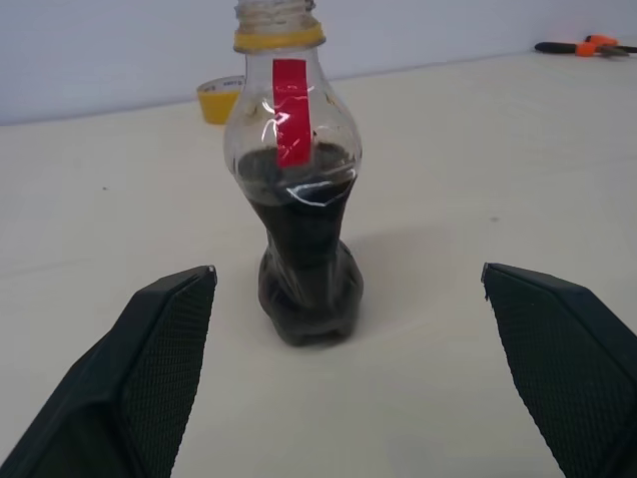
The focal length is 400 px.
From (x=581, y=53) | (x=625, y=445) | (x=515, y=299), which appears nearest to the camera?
(x=625, y=445)

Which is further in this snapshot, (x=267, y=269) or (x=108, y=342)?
(x=267, y=269)

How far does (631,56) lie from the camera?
57.7cm

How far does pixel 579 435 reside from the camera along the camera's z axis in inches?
2.66

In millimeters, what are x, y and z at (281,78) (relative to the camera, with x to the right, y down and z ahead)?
(-13, -57, 140)

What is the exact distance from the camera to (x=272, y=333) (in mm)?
204

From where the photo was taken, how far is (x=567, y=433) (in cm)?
7.1

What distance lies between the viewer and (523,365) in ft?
0.279

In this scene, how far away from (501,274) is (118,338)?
8.2 cm

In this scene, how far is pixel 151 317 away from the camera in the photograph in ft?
0.227

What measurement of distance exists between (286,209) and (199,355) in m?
0.068

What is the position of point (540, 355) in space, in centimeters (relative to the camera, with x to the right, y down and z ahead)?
(4.5, 2.4, 7.9)

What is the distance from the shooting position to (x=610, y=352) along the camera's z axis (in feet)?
0.202

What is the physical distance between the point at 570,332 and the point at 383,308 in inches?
5.62

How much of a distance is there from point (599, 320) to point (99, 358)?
8.3 cm

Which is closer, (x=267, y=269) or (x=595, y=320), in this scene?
(x=595, y=320)

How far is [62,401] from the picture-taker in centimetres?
5.6

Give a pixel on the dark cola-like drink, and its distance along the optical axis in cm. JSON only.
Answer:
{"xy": [303, 269], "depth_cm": 16.6}
